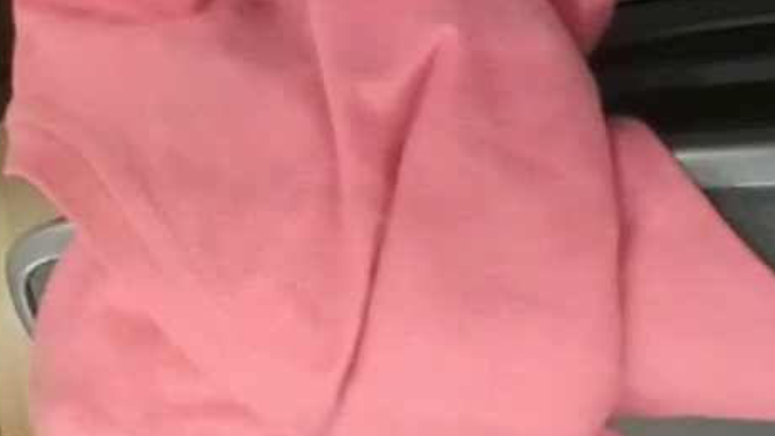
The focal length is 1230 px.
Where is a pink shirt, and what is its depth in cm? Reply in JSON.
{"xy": [408, 270], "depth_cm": 24.1}
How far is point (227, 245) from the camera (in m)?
0.253
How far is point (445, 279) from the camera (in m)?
0.241
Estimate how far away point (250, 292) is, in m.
0.254
